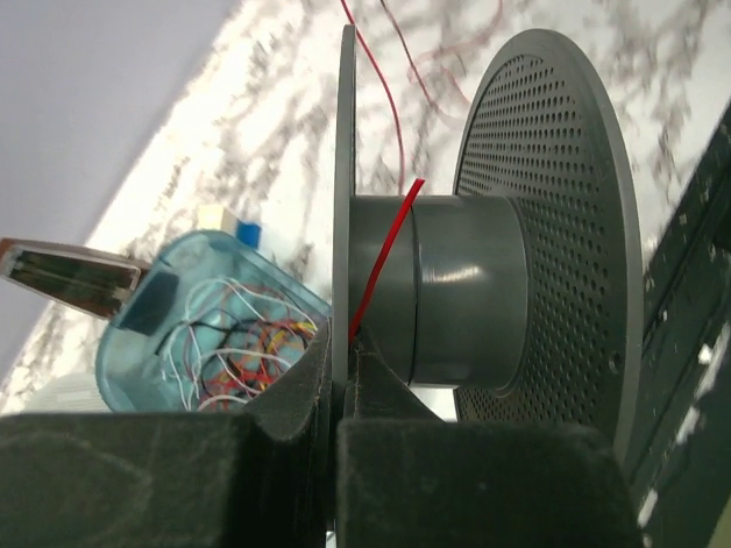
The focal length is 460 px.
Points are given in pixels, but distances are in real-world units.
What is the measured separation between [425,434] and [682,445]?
22.49 inches

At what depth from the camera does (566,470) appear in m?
0.031

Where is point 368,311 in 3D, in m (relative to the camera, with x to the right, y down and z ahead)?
(0.001, 0.012, 0.151)

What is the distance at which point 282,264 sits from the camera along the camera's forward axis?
2.033ft

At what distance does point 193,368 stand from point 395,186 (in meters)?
0.362

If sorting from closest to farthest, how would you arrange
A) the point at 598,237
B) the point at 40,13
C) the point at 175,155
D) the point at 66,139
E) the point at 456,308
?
the point at 598,237
the point at 456,308
the point at 40,13
the point at 66,139
the point at 175,155

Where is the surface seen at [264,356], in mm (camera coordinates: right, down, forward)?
(-127, 104, 574)

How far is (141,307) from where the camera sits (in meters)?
0.588

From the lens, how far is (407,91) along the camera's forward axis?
63.6cm

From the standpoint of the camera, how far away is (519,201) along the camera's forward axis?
16.2cm

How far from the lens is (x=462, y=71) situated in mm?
625

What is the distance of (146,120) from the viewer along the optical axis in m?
0.705

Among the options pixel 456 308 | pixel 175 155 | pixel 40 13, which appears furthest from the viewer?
pixel 175 155

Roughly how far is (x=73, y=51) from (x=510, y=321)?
66.0cm

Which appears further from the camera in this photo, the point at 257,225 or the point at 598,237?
the point at 257,225

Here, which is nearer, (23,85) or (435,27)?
(23,85)

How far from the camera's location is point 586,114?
122mm

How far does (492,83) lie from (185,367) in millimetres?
554

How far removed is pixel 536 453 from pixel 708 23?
0.751 meters

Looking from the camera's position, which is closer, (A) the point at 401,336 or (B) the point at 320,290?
(A) the point at 401,336

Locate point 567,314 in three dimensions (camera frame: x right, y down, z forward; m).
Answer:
(0.057, 0.012, 0.128)

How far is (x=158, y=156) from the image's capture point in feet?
2.323

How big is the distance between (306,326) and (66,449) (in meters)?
0.547
